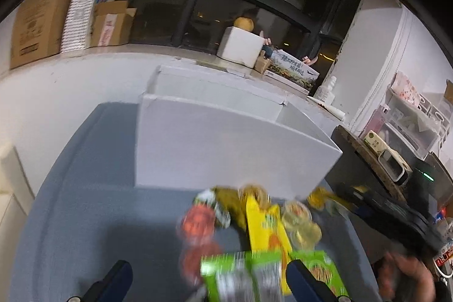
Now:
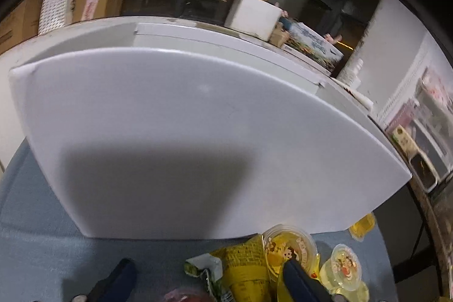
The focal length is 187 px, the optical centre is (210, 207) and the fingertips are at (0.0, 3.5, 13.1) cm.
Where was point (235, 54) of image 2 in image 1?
[225, 88]
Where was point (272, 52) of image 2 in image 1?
[252, 85]
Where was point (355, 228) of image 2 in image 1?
[313, 200]
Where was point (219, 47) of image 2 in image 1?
[213, 84]
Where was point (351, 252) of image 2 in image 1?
[301, 204]
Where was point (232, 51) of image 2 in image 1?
[222, 87]
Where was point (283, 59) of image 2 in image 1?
[260, 90]
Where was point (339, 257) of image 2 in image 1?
[291, 203]
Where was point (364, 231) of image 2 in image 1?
[322, 204]
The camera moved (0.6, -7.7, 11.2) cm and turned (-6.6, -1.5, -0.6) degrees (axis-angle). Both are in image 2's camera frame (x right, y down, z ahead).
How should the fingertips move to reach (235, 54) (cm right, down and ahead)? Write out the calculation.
Match in image 1: (225, 88)
Lens distortion: too large to triangulate
Estimated depth ≈ 17.8 cm
Right of the camera ≈ 3.2 cm
Down from the camera ≈ -19.6 cm
From the fingertips = (right, down, depth) − fingertips = (3.2, -19.6, 17.8) − (0.0, 3.5, 13.1) = (3.2, -23.1, 4.7) cm
Between the fingers? no
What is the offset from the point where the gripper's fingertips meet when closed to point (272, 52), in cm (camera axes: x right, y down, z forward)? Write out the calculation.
Match in image 1: (252, 85)
Lens distortion: too large to triangulate
Estimated depth ≈ 17.4 cm
Right of the camera ≈ 8.3 cm
Down from the camera ≈ -20.7 cm
From the fingertips = (right, down, depth) − fingertips = (8.3, -20.7, 17.4) − (0.0, 3.5, 13.1) = (8.3, -24.2, 4.3) cm
Between the fingers? no
